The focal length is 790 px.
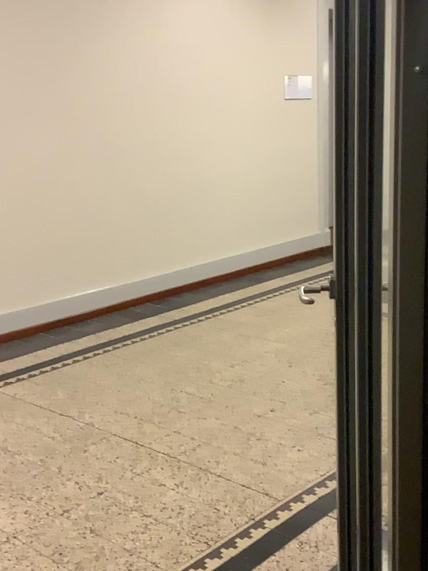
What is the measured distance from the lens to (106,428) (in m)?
3.83

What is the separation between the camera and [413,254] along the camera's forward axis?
123cm

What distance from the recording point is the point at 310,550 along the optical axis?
272 centimetres

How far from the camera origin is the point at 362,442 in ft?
6.92

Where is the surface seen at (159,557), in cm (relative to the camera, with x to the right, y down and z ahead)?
(-19, 93, 273)

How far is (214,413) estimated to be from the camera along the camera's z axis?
13.0ft

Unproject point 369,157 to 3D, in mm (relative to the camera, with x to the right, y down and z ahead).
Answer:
(365, -299, 1834)

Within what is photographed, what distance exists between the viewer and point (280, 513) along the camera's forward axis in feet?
9.83

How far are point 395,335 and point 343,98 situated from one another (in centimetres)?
85

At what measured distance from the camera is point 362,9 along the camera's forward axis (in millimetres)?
1717

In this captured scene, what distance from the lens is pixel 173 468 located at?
133 inches

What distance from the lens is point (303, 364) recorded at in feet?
15.1

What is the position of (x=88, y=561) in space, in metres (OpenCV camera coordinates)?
(-0.43, 0.94, 2.71)
